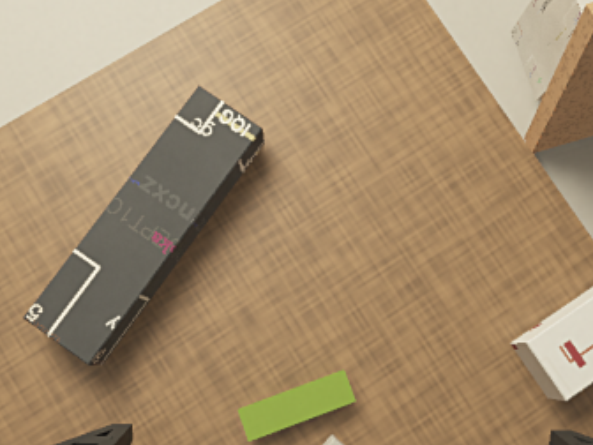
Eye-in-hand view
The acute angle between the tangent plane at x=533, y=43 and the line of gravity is 0 degrees.
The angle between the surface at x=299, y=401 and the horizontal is 0 degrees.
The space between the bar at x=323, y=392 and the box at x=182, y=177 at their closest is 8.0 cm.
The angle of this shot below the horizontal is 78 degrees.
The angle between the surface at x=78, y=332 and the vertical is 90 degrees.
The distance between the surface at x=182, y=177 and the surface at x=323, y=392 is 14.5 cm.
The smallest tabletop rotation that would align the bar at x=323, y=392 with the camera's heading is 69 degrees.
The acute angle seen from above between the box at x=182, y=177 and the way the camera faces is 34 degrees.
